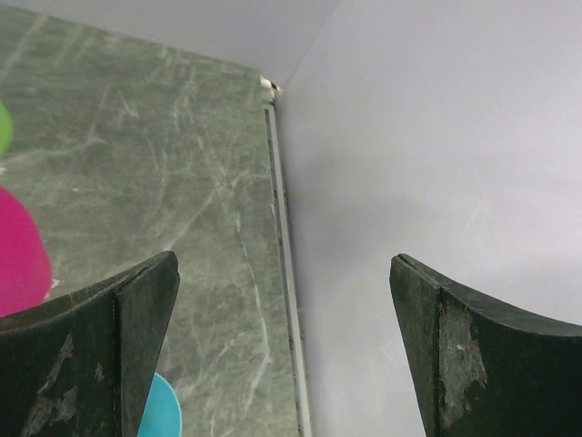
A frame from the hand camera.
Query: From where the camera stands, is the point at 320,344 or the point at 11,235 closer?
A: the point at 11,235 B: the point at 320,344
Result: A
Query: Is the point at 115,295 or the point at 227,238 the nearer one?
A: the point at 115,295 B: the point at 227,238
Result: A
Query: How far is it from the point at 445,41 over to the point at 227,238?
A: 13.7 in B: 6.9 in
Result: A
